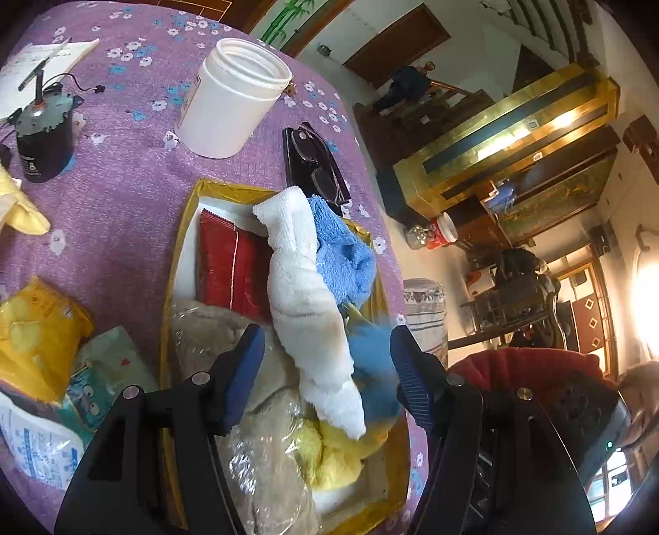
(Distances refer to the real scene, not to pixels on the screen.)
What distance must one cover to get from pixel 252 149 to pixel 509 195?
262.1cm

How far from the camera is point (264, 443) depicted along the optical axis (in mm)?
122

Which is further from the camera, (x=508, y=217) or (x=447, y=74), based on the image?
(x=447, y=74)

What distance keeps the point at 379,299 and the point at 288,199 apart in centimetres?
13.7

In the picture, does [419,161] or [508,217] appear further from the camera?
[508,217]

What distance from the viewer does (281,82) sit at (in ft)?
0.587

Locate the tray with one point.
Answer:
(177, 264)

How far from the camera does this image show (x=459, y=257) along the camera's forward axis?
321.6 centimetres

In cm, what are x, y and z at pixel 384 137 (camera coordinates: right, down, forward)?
(66.1, -151.5, 259.2)

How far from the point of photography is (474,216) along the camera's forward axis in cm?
227.6

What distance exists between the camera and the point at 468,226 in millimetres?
2460

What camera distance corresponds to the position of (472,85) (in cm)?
322.1

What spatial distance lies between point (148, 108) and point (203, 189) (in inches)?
5.83

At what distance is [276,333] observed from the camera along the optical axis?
0.519 ft

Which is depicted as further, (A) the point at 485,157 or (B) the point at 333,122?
(A) the point at 485,157

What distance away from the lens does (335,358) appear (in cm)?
14.6

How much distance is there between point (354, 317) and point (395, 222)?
2131 mm

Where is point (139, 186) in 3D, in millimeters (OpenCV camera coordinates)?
(-159, -70, 164)
